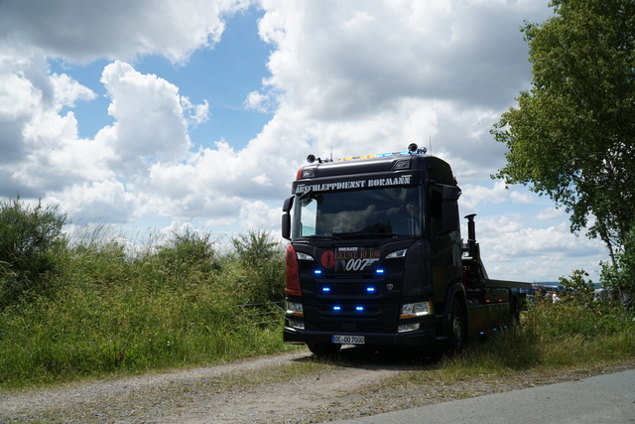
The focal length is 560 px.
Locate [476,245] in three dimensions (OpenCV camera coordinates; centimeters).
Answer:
(360, 76, 1268)

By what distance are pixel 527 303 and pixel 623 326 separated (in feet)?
7.84

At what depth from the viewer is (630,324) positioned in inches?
541

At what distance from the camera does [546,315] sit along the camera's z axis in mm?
13664

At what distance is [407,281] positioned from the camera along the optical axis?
9.27 m

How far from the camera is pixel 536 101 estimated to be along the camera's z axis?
22.5 m

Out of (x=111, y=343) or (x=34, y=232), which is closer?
(x=111, y=343)

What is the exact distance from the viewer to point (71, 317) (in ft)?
35.9

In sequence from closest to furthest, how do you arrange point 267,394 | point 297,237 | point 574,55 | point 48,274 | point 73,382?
point 267,394, point 73,382, point 297,237, point 48,274, point 574,55

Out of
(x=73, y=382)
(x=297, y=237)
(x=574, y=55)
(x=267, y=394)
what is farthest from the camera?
(x=574, y=55)

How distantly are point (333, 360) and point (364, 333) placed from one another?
3.99 ft

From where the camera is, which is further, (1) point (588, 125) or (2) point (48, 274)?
(1) point (588, 125)

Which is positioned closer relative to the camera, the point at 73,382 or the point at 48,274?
the point at 73,382

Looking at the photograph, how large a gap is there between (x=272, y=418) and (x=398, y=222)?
459cm

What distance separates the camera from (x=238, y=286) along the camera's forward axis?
1755 cm

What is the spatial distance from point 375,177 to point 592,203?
17304 mm

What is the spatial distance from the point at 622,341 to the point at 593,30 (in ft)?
46.5

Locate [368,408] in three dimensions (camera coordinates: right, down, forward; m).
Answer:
(0.57, 2.21, 6.30)

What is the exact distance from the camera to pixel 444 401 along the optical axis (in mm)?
6684

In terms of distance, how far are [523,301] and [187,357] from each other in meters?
9.72

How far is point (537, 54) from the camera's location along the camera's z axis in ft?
75.2

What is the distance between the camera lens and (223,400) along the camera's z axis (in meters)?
6.90

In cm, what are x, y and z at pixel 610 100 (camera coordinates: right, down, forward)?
(1088, -412, 2081)
